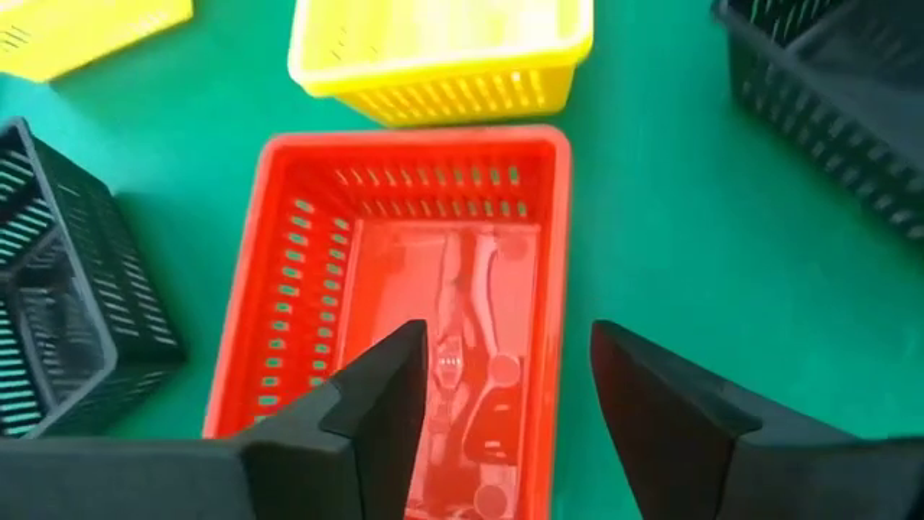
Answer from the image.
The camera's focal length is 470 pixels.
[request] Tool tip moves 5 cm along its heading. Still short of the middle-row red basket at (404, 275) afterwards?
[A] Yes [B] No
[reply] [A]
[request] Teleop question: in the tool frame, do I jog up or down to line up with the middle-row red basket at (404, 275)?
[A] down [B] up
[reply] [A]
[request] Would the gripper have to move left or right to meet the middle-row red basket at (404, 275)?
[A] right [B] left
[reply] [B]
